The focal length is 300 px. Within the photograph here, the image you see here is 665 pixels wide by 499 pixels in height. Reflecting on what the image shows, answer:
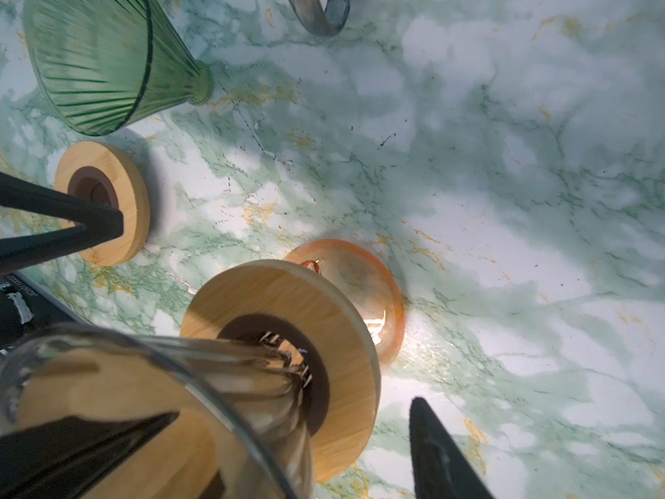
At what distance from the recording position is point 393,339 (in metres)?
0.216

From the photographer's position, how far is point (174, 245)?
274mm

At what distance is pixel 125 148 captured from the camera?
274mm

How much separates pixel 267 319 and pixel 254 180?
13.5 centimetres

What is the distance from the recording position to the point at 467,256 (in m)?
0.191

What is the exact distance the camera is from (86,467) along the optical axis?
0.297 feet

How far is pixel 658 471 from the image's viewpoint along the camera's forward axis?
0.570 feet

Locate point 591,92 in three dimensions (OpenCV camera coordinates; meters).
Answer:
(0.142, -0.081, 0.155)

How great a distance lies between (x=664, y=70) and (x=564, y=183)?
0.066 meters

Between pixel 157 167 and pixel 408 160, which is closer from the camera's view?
pixel 408 160

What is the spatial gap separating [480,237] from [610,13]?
0.415 ft

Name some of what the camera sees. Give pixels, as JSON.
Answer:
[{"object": "tan paper coffee filter", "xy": [88, 382]}]

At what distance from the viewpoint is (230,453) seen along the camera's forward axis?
6.3cm

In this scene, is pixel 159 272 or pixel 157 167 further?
pixel 159 272

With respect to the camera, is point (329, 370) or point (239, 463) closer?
point (239, 463)

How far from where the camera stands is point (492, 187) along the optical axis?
0.179m

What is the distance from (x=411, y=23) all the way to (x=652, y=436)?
280 millimetres

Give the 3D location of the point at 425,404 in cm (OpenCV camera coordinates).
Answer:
(2.9, 4.4, 9.0)
